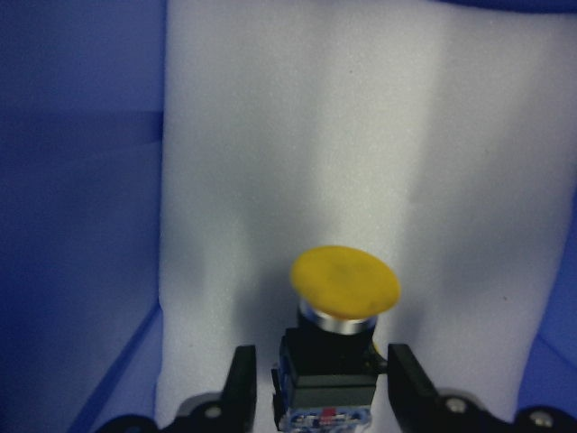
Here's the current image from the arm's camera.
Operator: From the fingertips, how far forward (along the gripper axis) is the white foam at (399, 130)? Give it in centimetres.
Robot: 2.0 cm ahead.
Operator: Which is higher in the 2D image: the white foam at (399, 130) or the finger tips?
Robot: The white foam at (399, 130) is higher in the 2D image.
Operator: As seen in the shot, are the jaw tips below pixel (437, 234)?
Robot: Yes.
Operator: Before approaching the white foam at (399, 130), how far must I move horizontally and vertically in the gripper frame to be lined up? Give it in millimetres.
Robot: It's 33 mm to the right and 91 mm up.
